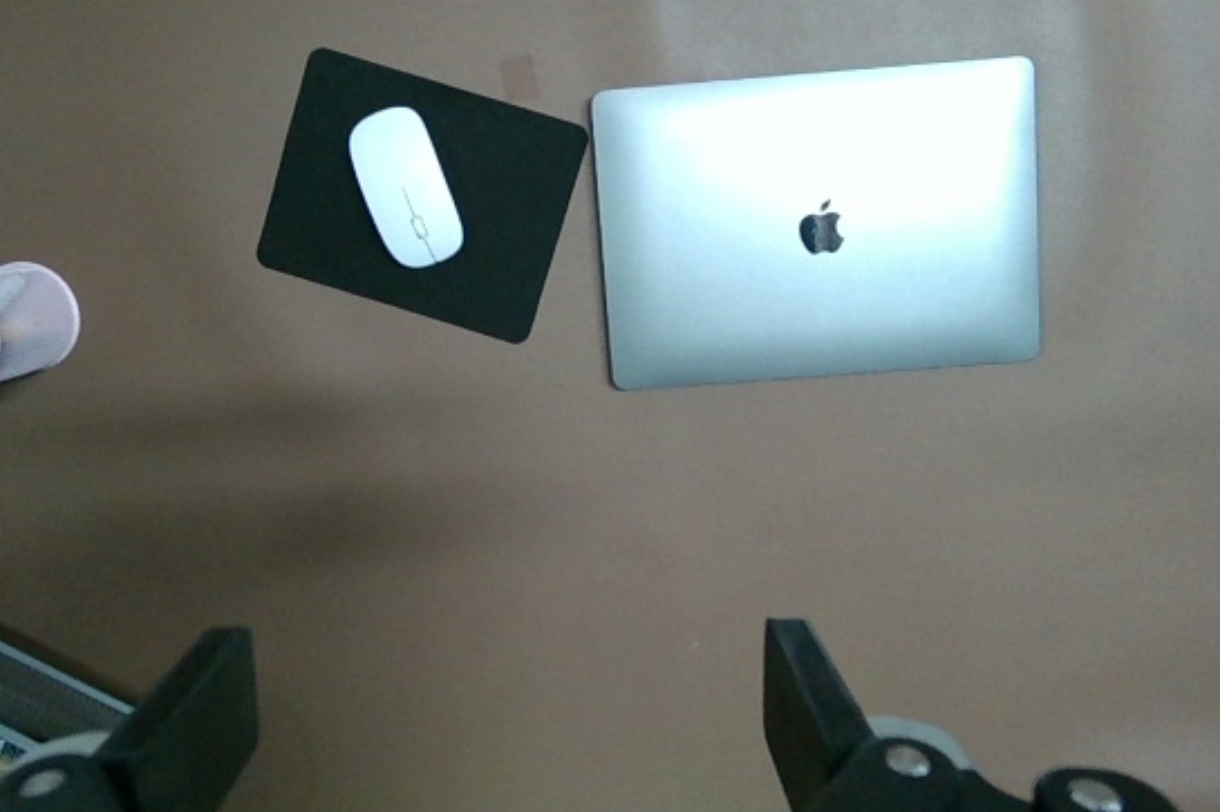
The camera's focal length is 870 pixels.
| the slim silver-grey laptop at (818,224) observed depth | 60 centimetres |
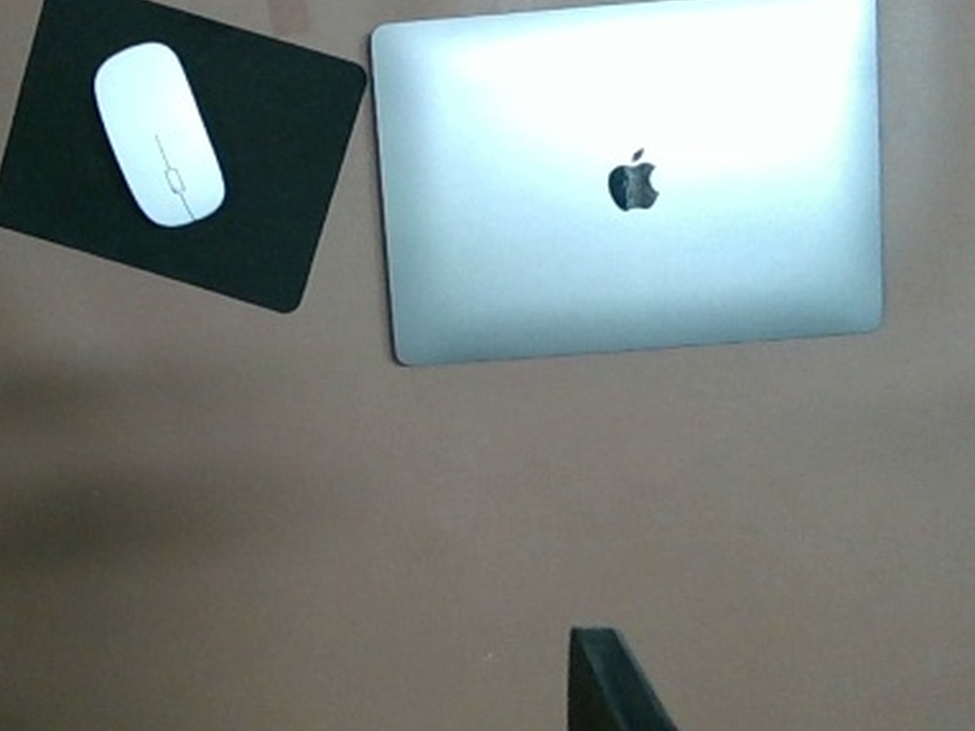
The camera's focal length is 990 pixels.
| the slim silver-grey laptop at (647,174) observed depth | 60 centimetres |
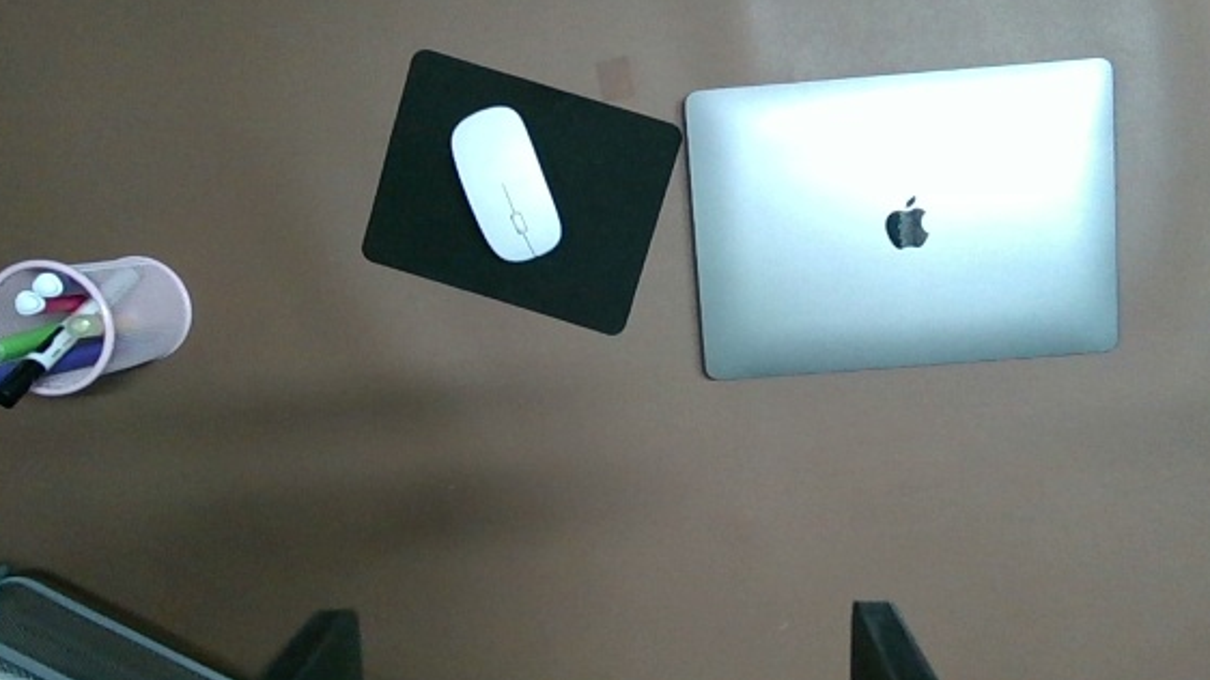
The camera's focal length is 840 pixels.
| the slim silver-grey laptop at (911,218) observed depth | 60 centimetres |
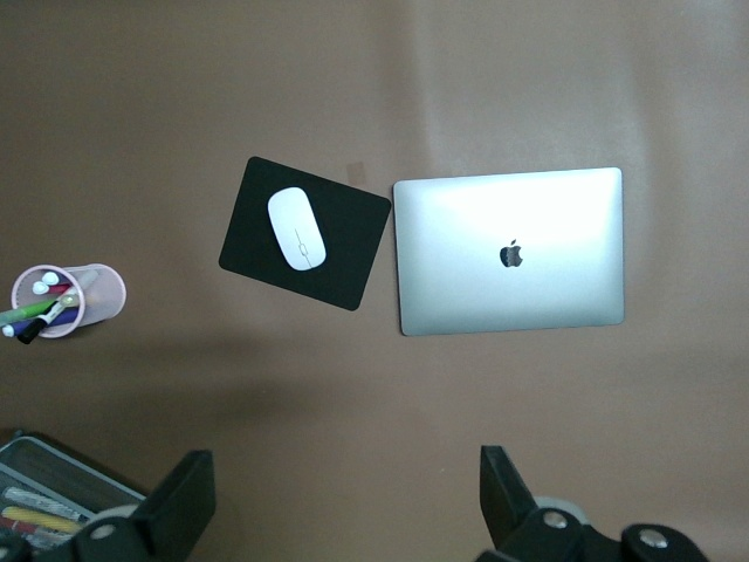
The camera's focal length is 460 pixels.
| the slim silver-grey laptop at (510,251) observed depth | 61 centimetres |
